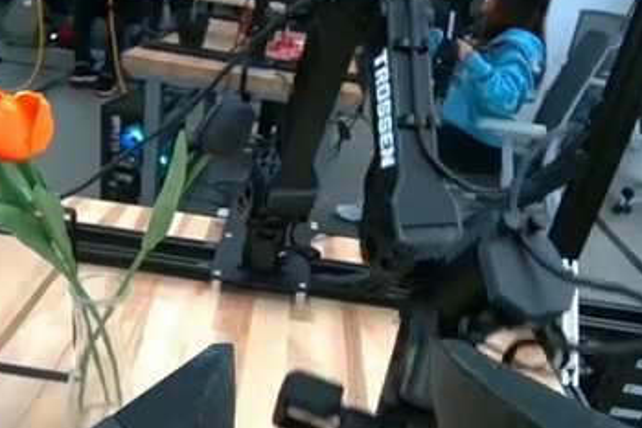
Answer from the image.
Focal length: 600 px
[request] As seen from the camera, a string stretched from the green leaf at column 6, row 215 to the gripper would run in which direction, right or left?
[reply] right
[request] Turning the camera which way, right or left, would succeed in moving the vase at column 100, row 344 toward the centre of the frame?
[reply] left
